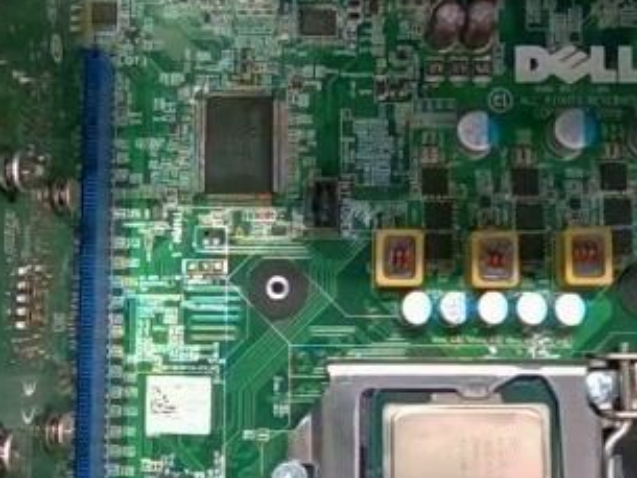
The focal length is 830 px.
[request] Report the point-to-point distance between the green motherboard at (282, 282) and the point at (11, 224).
A) 0.093m
B) 0.059m
C) 0.146m
[reply] B
[request] Estimate the distance from the camera to the green motherboard at (282, 282).
A) 1.459m
B) 0.344m
C) 0.709m
D) 0.167m
[reply] D
[request] depth of the point at (95, 7)
A) 0.321m
B) 0.174m
C) 0.094m
[reply] B
[request] What's the straight distance from the point at (197, 19) over to the point at (124, 301)?
A) 0.112m
B) 0.060m
[reply] B
[request] How much distance separates the camera from the point at (28, 264)?
A) 0.281m
B) 0.131m
[reply] B
[request] The point at (209, 163) and the point at (28, 264): distance?
A) 0.156m
B) 0.278m
C) 0.049m
D) 0.087m
[reply] C
[request] what is distance between the point at (95, 7) and the point at (138, 5)
[reply] 0.009m.
[request] How far does the camera sit from the point at (209, 163)?
A) 0.113m
B) 0.169m
[reply] B
